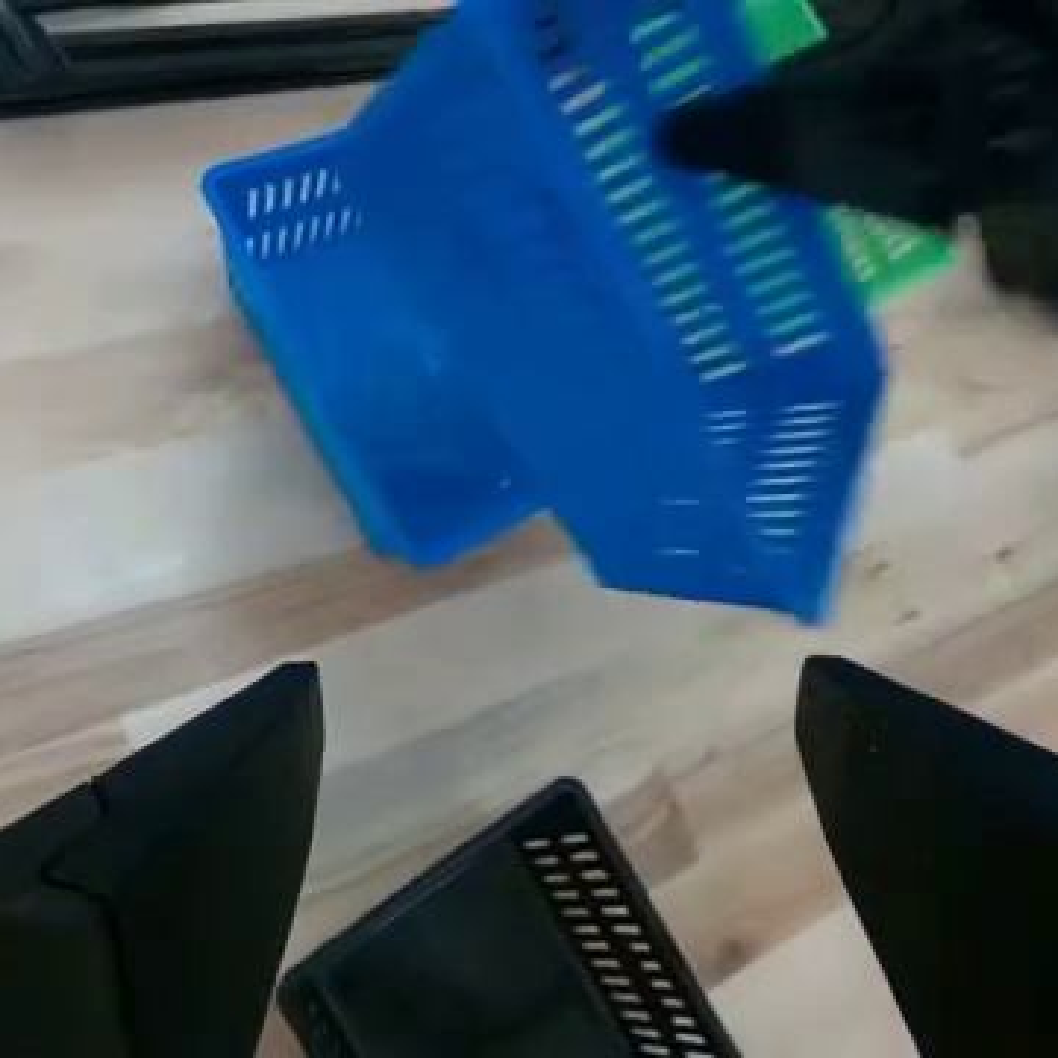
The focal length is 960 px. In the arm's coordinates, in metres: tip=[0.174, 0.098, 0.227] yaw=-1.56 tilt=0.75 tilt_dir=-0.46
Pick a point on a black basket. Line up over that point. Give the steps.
Black basket: pixel (509, 956)
Spot straight below the gripper: (232, 794)
Offset right in the picture ≈ 0.101 m
Offset up in the picture ≈ -0.055 m
Picture right, in the arm's axes = (cos(yaw), sin(yaw)) = (cos(-1.56), sin(-1.56)) = (0.011, -1.000)
Picture up, in the arm's axes = (-sin(yaw), cos(yaw)) = (1.000, 0.011)
Move = offset right × picture right + offset up × picture up = 0.101 × (0.011, -1.000) + (-0.055) × (1.000, 0.011) = (-0.054, -0.102) m
Goal = tip + move = (0.174, 0.098) + (-0.054, -0.102) = (0.120, -0.004) m
Distance to move = √((-0.054)² + (-0.102)²) = 0.115 m
Lined up before the move (within 0.02 m)? 0.115 ≥ 0.02, so no
